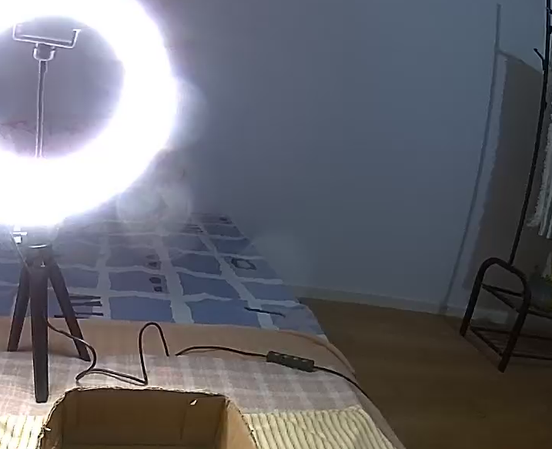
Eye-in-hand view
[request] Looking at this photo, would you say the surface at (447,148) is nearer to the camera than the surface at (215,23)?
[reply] No.
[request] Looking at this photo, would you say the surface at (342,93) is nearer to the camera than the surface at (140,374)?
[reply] No.
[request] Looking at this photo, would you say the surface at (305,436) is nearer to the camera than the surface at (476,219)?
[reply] Yes.
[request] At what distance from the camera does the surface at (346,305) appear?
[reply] About 6.8 ft.
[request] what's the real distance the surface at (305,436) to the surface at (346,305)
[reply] About 5.3 ft.
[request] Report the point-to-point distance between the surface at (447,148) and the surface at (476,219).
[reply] About 1.3 ft.
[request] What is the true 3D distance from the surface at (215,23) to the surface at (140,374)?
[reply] About 5.0 ft.
